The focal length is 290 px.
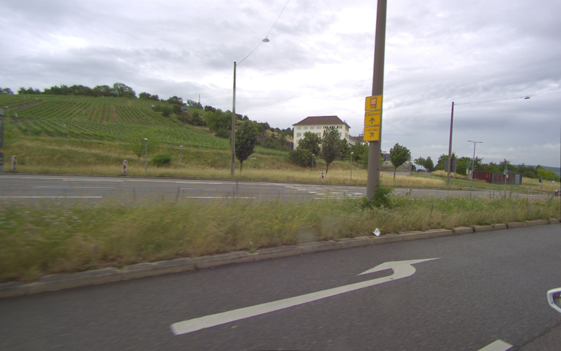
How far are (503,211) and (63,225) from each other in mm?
12342

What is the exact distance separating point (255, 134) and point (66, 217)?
32.9 m

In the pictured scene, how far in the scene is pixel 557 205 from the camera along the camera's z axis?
12593 millimetres

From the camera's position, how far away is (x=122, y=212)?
5.95 m

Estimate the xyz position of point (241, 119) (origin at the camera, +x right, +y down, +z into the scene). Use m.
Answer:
(-5.49, -7.41, 38.18)

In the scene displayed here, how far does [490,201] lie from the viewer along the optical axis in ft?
37.4

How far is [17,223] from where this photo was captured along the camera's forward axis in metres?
4.55

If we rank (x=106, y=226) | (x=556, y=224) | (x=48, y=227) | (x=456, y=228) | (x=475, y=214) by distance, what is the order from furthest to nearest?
(x=556, y=224) → (x=475, y=214) → (x=456, y=228) → (x=106, y=226) → (x=48, y=227)

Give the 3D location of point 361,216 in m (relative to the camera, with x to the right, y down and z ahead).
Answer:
(2.02, 0.95, 7.35)

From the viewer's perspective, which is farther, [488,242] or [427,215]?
[427,215]

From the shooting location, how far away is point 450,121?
132 feet

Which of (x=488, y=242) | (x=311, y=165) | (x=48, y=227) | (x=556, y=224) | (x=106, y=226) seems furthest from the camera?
(x=311, y=165)

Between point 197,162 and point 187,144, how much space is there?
20.1 meters

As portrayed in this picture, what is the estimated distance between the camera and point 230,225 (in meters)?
6.00

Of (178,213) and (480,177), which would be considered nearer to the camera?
(178,213)

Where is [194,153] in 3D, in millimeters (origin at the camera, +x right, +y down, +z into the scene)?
(-17512, -4595, 57239)

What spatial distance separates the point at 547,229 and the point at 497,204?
2.85m

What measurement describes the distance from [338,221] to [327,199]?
2107 millimetres

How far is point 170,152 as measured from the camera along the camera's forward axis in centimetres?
5549

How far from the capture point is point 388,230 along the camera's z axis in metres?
7.16

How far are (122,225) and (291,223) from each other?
3.28 metres

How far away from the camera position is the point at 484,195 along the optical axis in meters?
12.2
